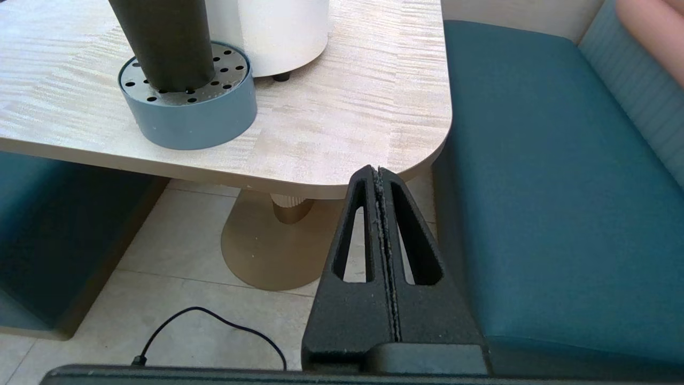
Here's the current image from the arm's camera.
Input: Depth reading at the spot at pixel column 478, row 24 in inches? Leave out the unit.
Output: 48.4
Input: Tell me how far it is between the spot at pixel column 129, row 185 and the spot at pixel column 283, row 303. (Unit: inches) Leave out the unit.
Output: 22.0
Input: I'd like to know which is nearer the camera: the spot at pixel column 214, row 59 or the spot at pixel column 263, row 363.
Output: spot at pixel column 214, row 59
Input: What's the z-distance of the spot at pixel column 283, row 303 from the camera in inches? Leave out the unit.
Output: 38.2
